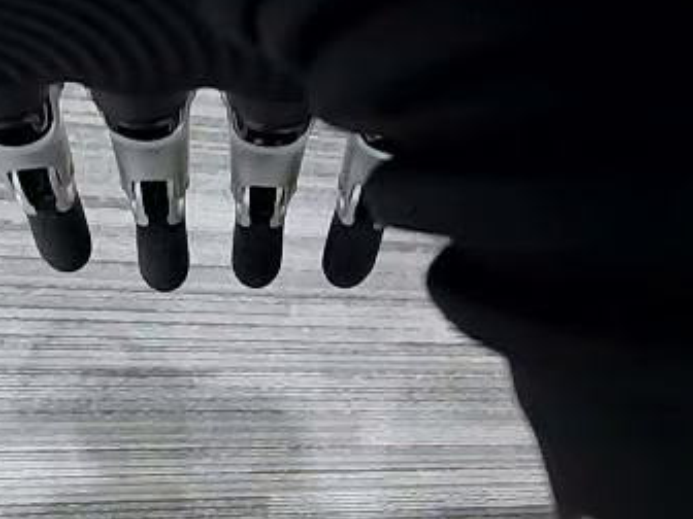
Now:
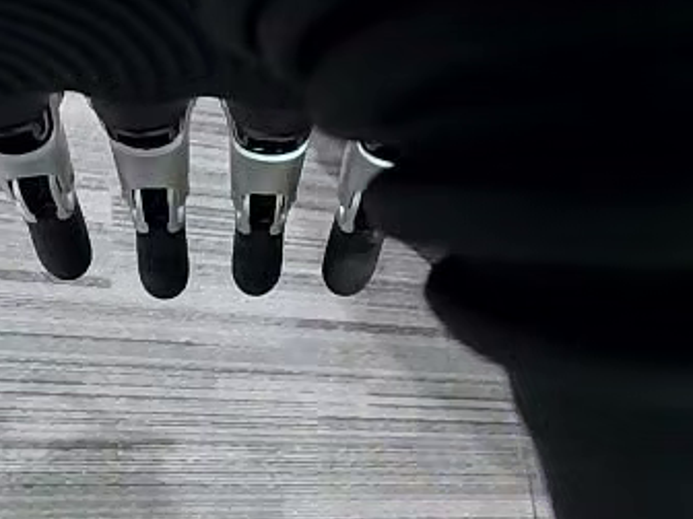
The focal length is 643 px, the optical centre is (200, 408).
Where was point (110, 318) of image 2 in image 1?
hidden
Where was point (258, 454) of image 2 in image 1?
[333, 380]
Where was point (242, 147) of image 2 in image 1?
on the gripper
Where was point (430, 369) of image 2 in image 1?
hidden
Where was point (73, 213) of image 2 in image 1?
on the gripper
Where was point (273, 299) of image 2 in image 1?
hidden
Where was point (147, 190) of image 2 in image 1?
on the gripper
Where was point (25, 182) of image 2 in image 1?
on the gripper
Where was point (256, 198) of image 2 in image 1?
on the gripper
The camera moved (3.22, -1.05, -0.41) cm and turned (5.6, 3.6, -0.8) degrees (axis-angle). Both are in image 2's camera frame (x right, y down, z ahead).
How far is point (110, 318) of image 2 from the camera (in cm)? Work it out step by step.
In image 1: hidden, so can't triangulate
Depth by eye ~ 61.8 cm
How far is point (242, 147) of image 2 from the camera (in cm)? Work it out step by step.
In image 1: it moves with the camera, so can't triangulate
Depth by eye ~ 15.7 cm
